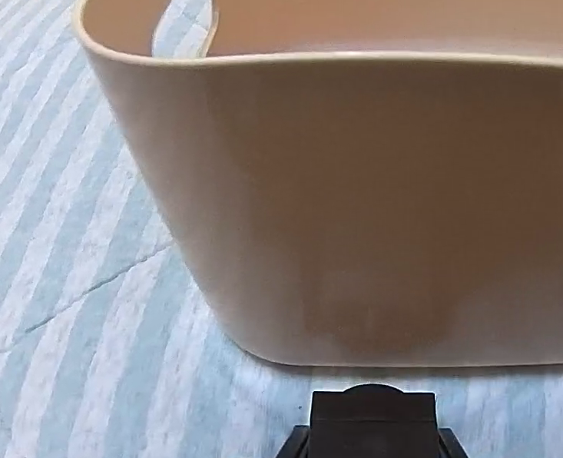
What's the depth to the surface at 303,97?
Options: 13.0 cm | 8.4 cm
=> 8.4 cm
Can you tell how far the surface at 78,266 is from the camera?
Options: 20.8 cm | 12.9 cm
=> 20.8 cm
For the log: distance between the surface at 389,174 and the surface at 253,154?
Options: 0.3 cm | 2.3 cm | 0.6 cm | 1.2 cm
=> 2.3 cm
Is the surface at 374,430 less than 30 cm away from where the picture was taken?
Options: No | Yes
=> Yes
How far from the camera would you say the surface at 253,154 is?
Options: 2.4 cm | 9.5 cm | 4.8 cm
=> 9.5 cm
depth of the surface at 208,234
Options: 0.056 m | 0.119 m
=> 0.119 m
